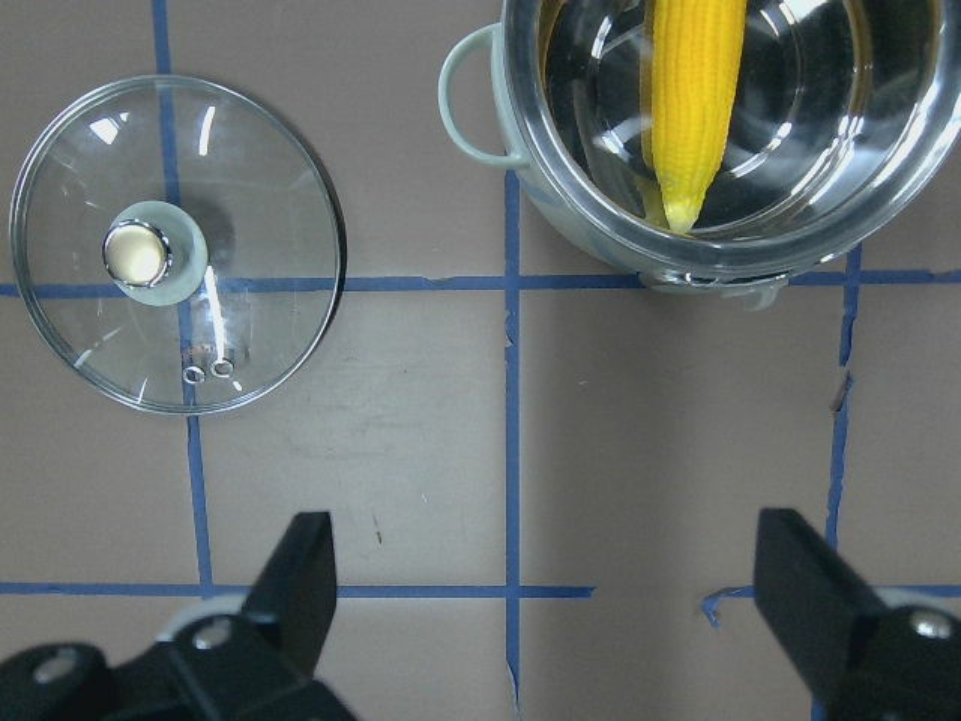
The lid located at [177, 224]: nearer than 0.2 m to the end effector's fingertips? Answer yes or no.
No.
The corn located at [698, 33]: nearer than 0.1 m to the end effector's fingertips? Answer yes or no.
No.
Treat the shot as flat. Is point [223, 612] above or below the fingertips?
Below.
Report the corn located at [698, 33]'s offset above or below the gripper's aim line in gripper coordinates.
Up: 0.166 m.
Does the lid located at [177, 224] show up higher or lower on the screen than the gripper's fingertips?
Higher.
